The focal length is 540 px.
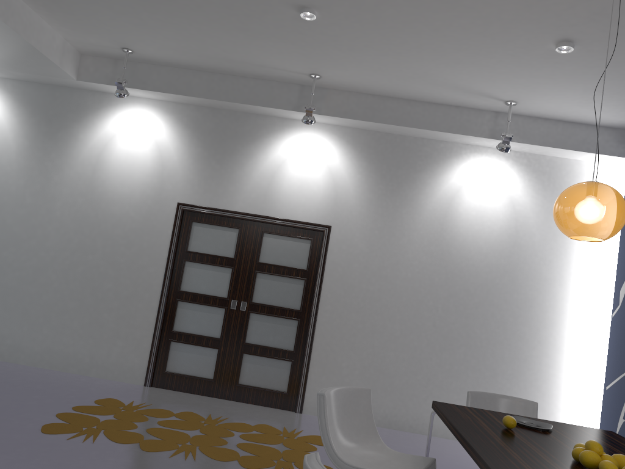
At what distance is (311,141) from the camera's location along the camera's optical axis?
6126 millimetres

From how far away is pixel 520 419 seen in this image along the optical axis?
10.6 feet

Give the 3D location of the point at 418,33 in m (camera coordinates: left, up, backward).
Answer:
(-0.85, 1.61, -4.34)

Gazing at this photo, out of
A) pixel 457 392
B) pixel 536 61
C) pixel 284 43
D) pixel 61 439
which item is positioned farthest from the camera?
pixel 457 392

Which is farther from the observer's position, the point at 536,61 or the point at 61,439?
the point at 536,61

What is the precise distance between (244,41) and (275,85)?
0.94 meters

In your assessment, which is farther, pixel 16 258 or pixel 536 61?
pixel 16 258

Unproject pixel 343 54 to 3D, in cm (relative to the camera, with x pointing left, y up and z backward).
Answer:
(-28, 165, -494)

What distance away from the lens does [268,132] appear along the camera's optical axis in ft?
20.2

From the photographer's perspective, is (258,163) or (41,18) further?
(258,163)

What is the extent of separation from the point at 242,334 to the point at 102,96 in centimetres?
319

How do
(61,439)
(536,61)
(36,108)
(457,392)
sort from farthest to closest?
1. (36,108)
2. (457,392)
3. (536,61)
4. (61,439)

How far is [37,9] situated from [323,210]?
11.1 ft

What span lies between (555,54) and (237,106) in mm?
3251

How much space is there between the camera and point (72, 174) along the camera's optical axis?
622 centimetres

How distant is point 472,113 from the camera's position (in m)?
5.77

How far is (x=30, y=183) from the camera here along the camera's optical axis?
6226mm

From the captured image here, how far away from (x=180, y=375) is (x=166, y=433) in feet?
5.11

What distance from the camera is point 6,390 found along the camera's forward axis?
4.93m

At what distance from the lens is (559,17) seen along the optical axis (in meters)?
3.79

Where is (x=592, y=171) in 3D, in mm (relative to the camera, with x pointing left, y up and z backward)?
(-3076, 694, -5950)

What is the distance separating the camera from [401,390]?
19.1 ft

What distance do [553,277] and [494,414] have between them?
9.94ft
